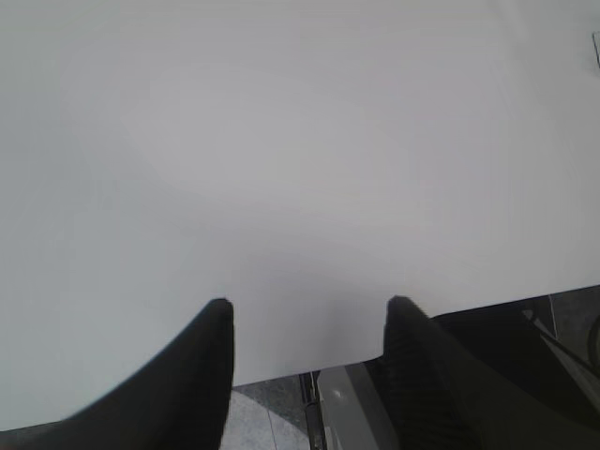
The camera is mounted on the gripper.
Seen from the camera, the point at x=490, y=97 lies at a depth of 36.2 cm.
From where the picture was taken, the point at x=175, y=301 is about 35.6 cm away.
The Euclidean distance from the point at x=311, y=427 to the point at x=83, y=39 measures 98.0 cm.
